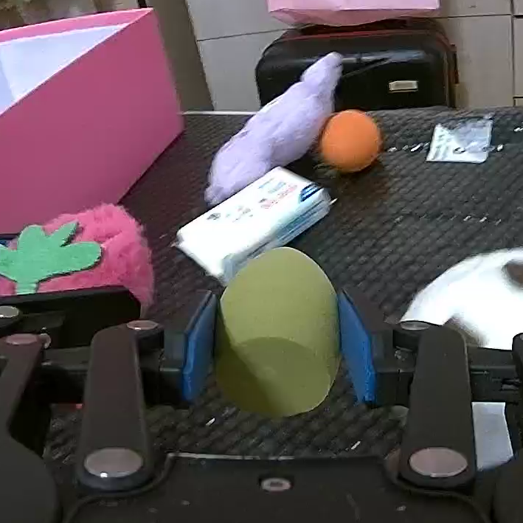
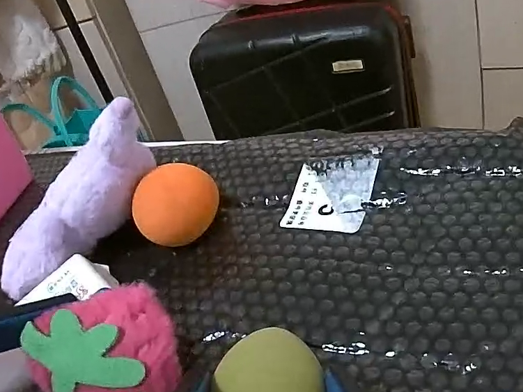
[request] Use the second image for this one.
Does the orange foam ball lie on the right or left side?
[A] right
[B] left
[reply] [B] left
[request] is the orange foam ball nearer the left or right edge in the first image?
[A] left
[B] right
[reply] [B] right
